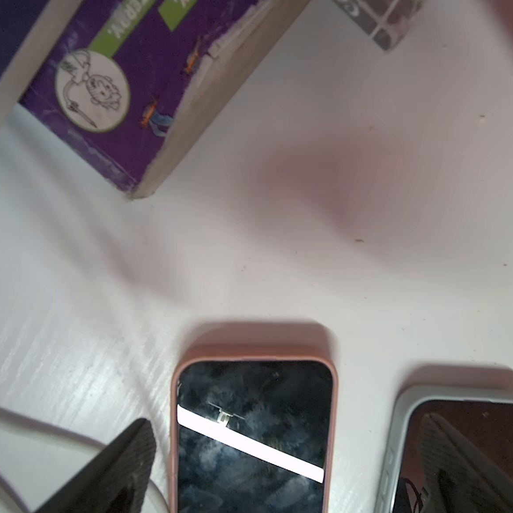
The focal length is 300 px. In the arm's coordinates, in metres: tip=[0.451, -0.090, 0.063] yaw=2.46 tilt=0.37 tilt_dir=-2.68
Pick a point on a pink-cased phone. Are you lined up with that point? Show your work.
Pink-cased phone: at (218, 353)
Where the gripper would land: (274, 369)
Offset right in the image ≈ -0.025 m
Offset up in the image ≈ 0.007 m
Image right, in the arm's axes = (cos(yaw), sin(yaw)) = (cos(2.46), sin(2.46)) = (-0.777, 0.630)
Image up, in the arm's axes = (-sin(yaw), cos(yaw)) = (-0.630, -0.777)
Move = offset right × image right + offset up × image up = -0.025 × (-0.777, 0.630) + 0.007 × (-0.630, -0.777) = (0.015, -0.021) m
New position = tip + move = (0.451, -0.090) + (0.015, -0.021) = (0.466, -0.111) m
Length of the move = √(0.015² + (-0.021)²) = 0.026 m
Lined up (within 0.02 m)? 0.026 ≥ 0.02, so no
